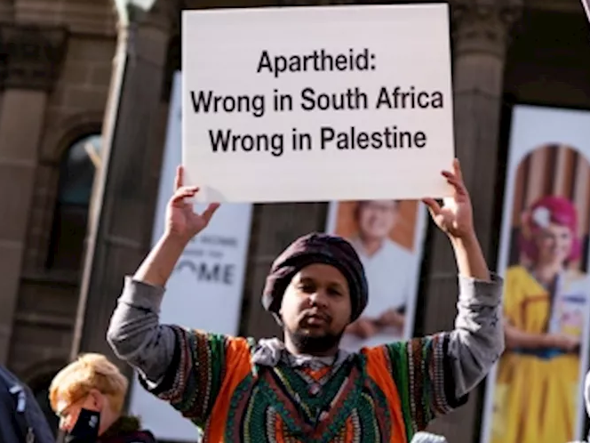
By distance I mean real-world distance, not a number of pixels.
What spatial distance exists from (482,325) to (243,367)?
66 centimetres

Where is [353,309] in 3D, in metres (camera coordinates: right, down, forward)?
(0.16, 0.24, 4.51)

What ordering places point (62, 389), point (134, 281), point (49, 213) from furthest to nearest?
1. point (49, 213)
2. point (62, 389)
3. point (134, 281)

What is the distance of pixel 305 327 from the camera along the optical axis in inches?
171

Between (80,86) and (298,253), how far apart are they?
22936 millimetres

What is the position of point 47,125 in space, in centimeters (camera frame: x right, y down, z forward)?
(-401, -155, 2668)

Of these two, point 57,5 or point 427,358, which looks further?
point 57,5

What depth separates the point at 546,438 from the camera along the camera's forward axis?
20.7 m

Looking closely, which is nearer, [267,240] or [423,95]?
[423,95]

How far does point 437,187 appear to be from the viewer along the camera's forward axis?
15.2 ft

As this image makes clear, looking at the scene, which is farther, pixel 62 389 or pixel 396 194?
pixel 62 389

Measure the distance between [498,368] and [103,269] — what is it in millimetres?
5365

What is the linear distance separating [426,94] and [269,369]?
0.99 metres

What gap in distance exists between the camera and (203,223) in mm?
4624

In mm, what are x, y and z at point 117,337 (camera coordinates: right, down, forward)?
(-458, 300, 4234)

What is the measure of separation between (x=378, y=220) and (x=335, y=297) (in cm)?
1706

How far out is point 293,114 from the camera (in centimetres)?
475

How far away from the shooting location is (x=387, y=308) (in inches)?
827

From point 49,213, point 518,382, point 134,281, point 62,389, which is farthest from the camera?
point 49,213

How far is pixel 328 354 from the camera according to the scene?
172 inches

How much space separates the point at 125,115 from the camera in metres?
22.8

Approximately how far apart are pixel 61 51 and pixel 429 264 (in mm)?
7889

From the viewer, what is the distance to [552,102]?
83.7ft
